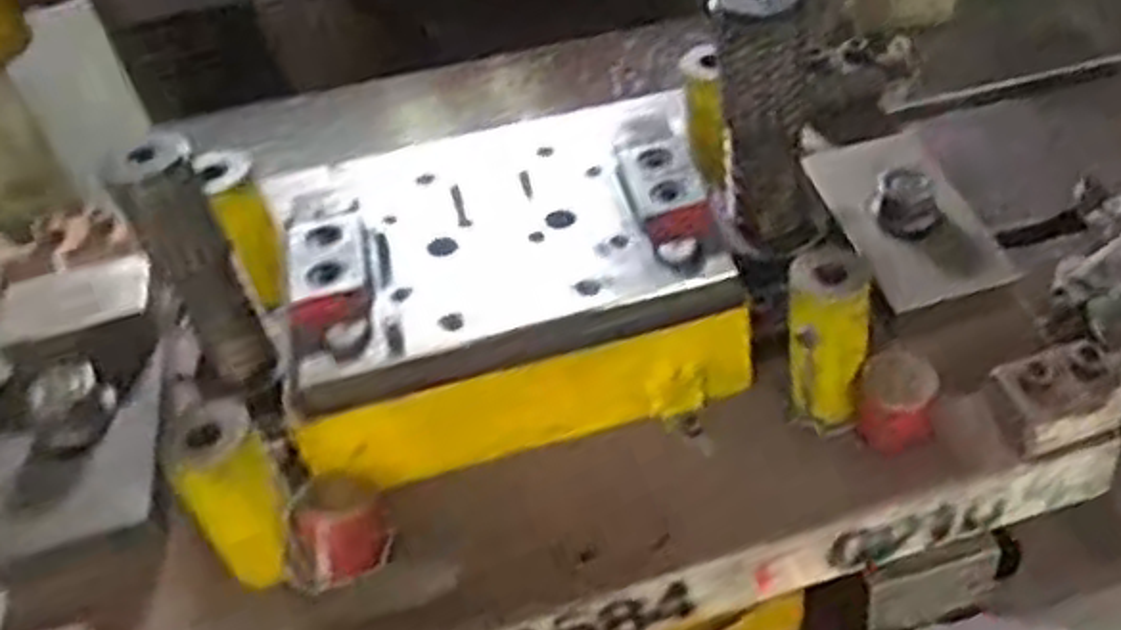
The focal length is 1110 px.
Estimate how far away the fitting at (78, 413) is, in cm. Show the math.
Endpoints: (72, 360), (72, 455)
Actual span ≈ 5.1 cm
Span in pixels = 455 - 360 = 95 px
Distance = focal length · actual span / span in pixels = 1110 · 5.1 / 95 = 59.6 cm
